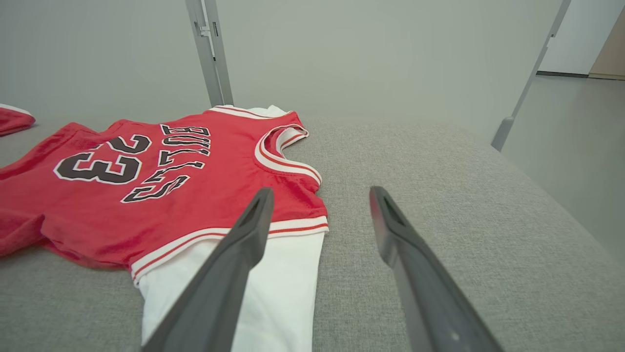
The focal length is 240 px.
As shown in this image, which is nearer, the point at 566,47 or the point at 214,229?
the point at 214,229

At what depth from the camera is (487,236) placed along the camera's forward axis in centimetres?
23.2

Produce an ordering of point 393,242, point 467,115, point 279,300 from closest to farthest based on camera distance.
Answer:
point 393,242 → point 279,300 → point 467,115

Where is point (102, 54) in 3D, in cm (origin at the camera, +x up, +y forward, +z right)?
(36.4, 69.9, -62.9)

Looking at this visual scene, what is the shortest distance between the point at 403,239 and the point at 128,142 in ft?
1.176

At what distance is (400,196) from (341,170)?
0.252ft

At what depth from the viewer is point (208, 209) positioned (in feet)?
0.744

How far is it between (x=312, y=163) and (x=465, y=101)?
0.738m

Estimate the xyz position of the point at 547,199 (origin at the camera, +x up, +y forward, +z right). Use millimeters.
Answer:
(-31, 292, 295)

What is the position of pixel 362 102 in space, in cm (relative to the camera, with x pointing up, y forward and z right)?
(23.9, 79.4, 16.6)

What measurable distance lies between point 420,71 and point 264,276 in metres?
0.778

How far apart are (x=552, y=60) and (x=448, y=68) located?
10.752 ft

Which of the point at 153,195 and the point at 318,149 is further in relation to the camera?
the point at 318,149

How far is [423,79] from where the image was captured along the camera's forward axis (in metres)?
0.754

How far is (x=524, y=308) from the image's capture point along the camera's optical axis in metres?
0.179

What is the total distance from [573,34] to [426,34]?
3.231 metres

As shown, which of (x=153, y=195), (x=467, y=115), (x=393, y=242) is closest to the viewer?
(x=393, y=242)

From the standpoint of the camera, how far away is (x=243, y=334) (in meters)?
0.153

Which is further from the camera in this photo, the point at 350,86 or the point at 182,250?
the point at 350,86

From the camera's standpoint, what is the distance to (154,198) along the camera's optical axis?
250 millimetres

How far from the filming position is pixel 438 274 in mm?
66

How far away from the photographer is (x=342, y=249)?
0.703 ft

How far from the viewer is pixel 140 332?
163mm
